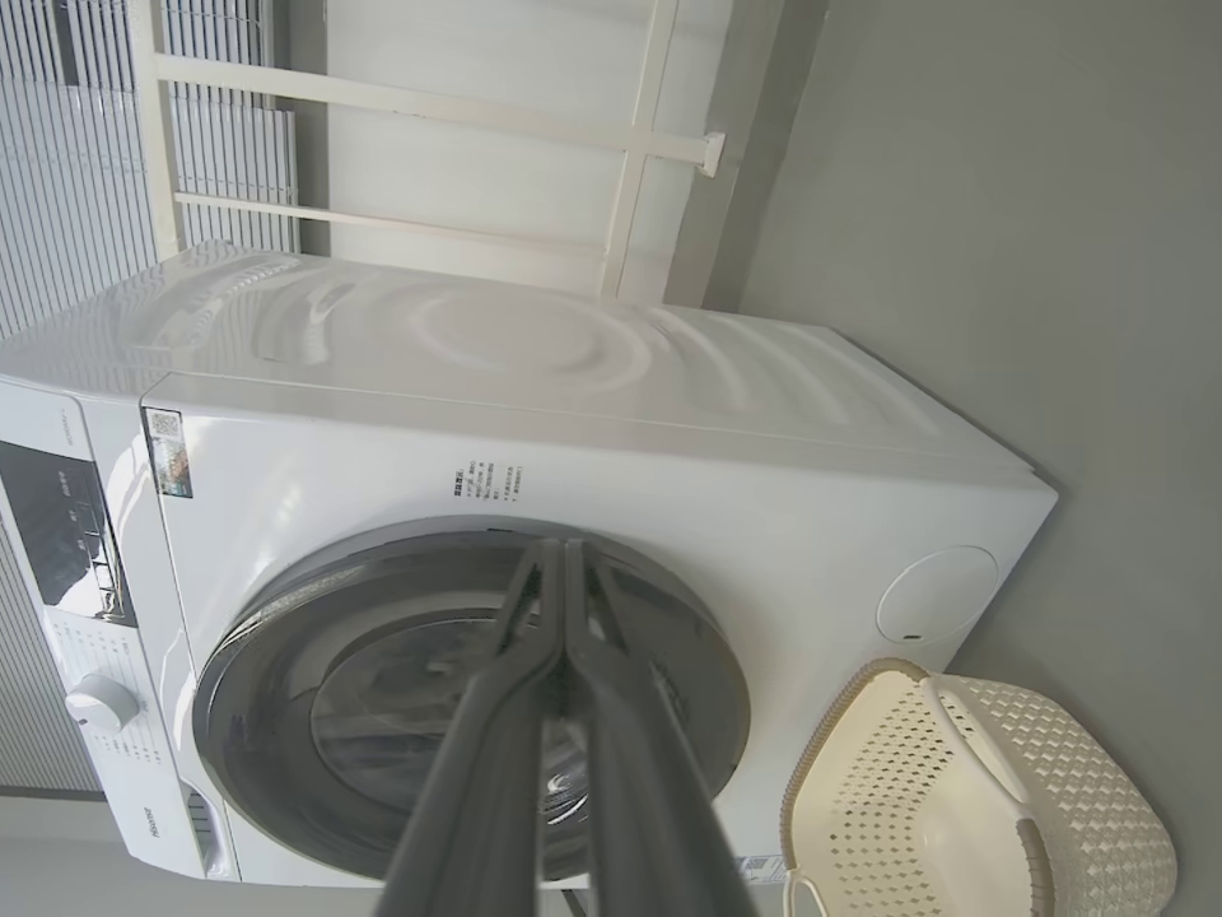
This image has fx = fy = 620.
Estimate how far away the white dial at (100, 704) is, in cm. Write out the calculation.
True span: about 5.3 cm
Edge pixels: (79, 682), (122, 727)
Span in pixels = sqrt((122 - 79)^2 + (727 - 682)^2) = 62 px
Depth = focal length * true span / span in pixels = 620 * 5.3 / 62 = 53.0 cm
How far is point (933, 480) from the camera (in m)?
0.451
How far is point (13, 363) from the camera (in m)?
0.407
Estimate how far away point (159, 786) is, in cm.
58.2
